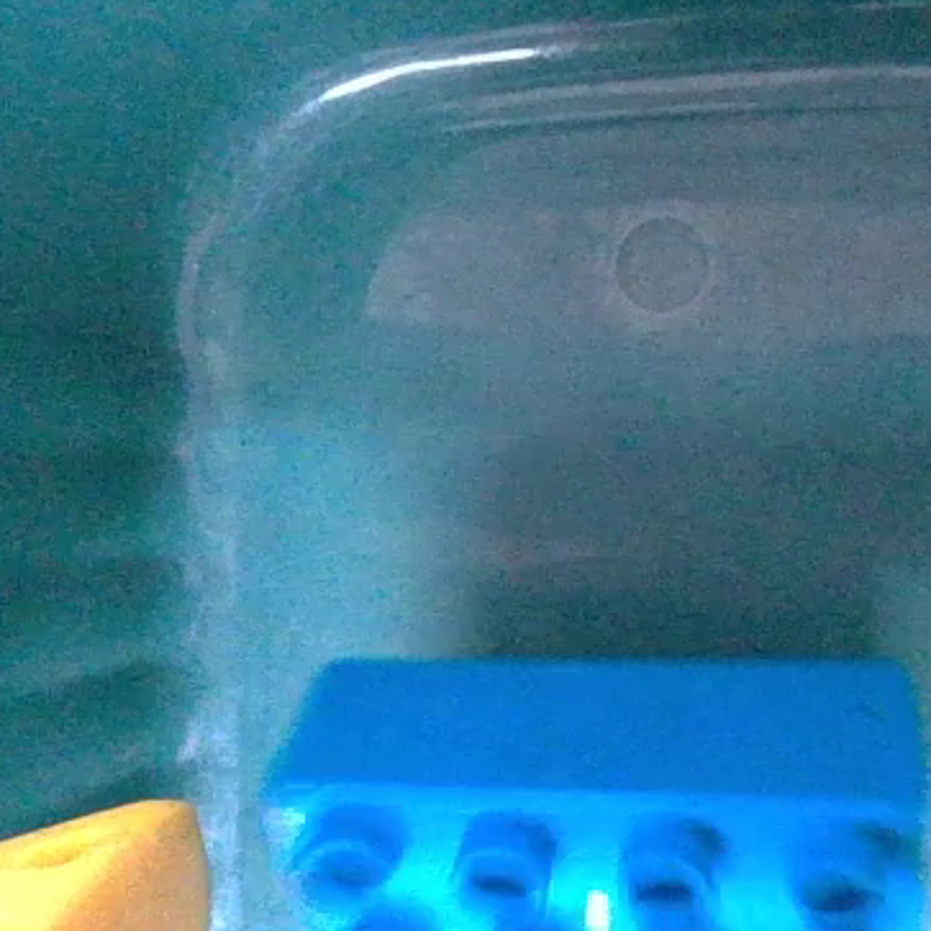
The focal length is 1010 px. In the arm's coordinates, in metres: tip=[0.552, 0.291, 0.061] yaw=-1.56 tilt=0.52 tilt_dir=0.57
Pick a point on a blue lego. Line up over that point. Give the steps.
Blue lego: pixel (678, 832)
Spot straight below the gripper: (599, 817)
Gap right in the picture ≈ 0.008 m
Gap up in the picture ≈ -0.001 m
Picture right, in the arm's axes = (cos(yaw), sin(yaw)) = (cos(-1.56), sin(-1.56)) = (0.011, -1.000)
Picture up, in the arm's axes = (-sin(yaw), cos(yaw)) = (1.000, 0.011)
Move = gap right · picture right + gap up · picture up = 0.008 · (0.011, -1.000) + (-0.001) · (1.000, 0.011) = (-0.001, -0.008) m
Target = tip + move = (0.552, 0.291) + (-0.001, -0.008) = (0.551, 0.283) m
Distance to move = √((-0.001)² + (-0.008)²) = 0.008 m
Already lined up (within 0.02 m)? 0.008 < 0.02, so yes
